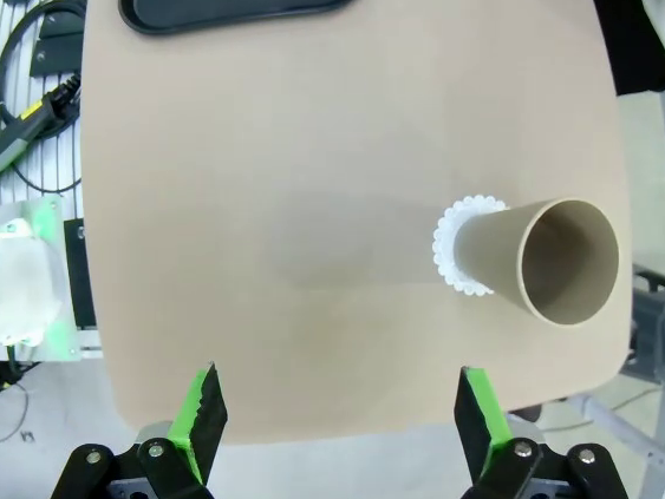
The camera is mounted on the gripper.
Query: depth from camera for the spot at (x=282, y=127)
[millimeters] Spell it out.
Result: three hundred eighty-seven millimetres
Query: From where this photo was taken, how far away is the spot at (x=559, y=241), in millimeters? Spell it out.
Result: three hundred forty-four millimetres
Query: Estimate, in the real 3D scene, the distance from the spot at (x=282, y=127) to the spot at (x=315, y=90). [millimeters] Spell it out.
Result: forty-eight millimetres
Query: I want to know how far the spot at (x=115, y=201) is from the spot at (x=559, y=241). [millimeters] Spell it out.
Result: four hundred twenty-one millimetres
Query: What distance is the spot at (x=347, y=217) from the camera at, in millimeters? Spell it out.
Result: three hundred ninety-seven millimetres
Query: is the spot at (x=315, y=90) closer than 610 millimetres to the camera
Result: yes
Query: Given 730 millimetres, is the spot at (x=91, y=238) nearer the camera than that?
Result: yes
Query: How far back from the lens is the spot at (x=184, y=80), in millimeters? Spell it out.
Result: three hundred seventy-nine millimetres
